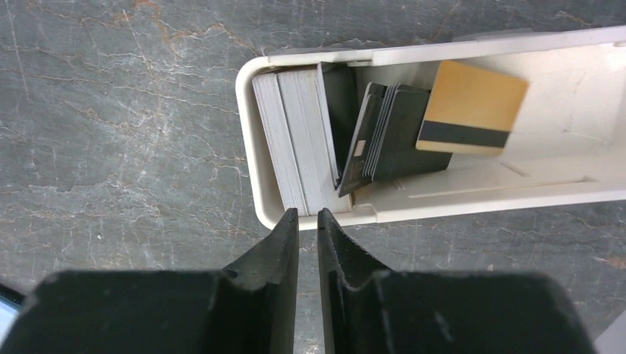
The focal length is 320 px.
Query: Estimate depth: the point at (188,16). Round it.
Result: 20 cm
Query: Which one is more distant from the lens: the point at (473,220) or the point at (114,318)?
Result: The point at (473,220)
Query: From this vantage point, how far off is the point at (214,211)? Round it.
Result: 25 cm
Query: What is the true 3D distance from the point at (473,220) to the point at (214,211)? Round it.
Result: 21 cm
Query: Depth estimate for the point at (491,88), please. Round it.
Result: 20 cm
